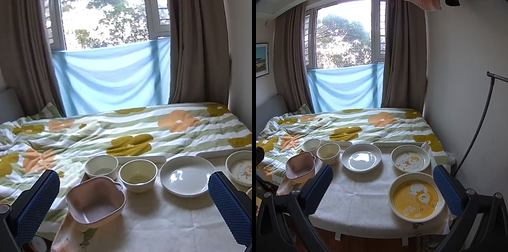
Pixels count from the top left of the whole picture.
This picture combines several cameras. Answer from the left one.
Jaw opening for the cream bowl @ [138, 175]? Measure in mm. 113 mm.
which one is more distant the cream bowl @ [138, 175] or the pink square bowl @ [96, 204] The cream bowl.
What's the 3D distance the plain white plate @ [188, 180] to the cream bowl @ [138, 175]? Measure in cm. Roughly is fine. 16 cm.
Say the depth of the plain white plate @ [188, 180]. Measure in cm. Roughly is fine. 52 cm.
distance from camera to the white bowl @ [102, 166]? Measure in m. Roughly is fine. 0.61 m.
